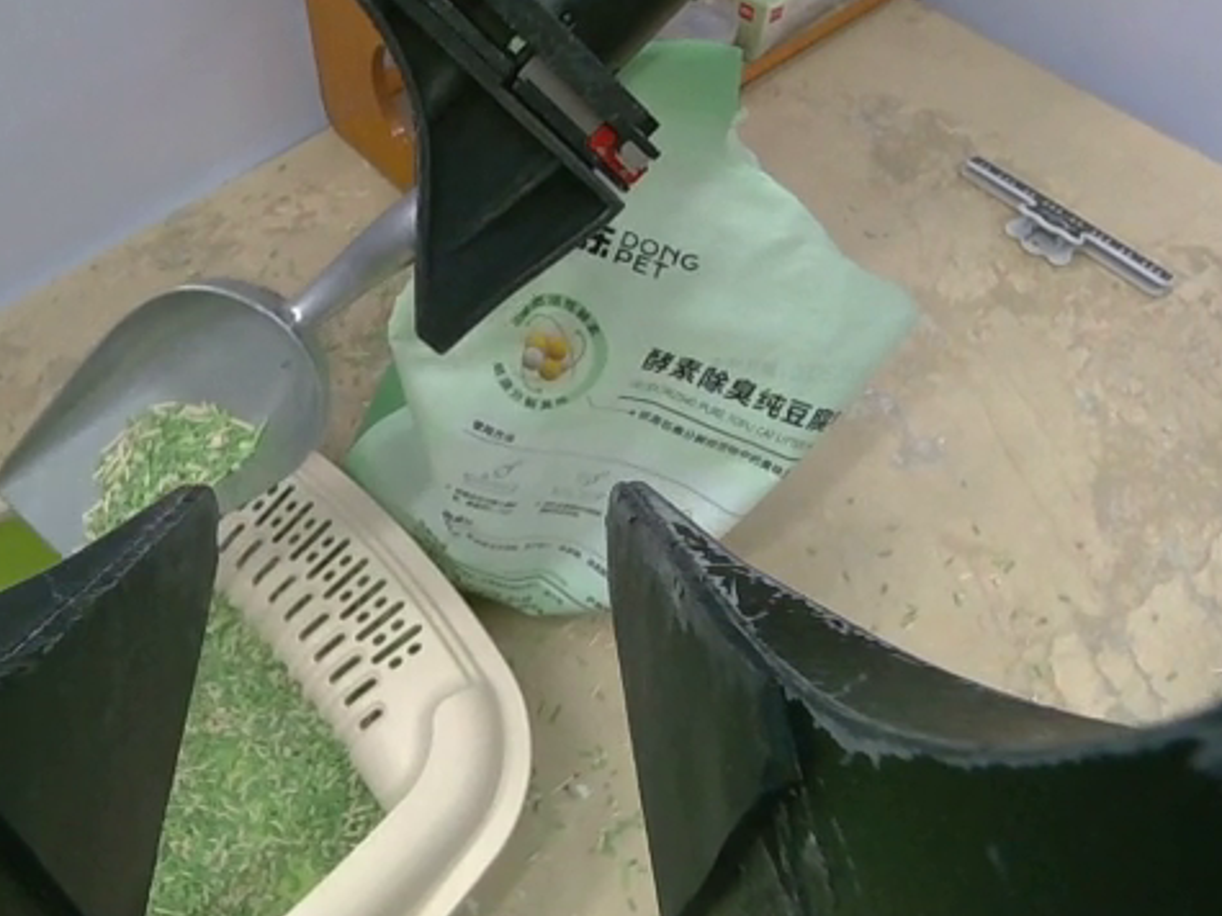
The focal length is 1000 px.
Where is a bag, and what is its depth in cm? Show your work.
Location: (690, 351)
Endpoints: (430, 548), (786, 192)
Size in pixels = √((786 − 430)² + (548 − 192)²) = 503 px
Real size ≈ 22.1 cm
Distance from the camera = focal length × real size / size in pixels = 1000 × 22.1 / 503 = 43.9 cm
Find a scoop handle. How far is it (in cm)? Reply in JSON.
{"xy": [382, 250], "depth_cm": 33.0}
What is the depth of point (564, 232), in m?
0.306
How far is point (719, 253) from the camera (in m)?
0.395
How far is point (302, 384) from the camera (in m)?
0.359
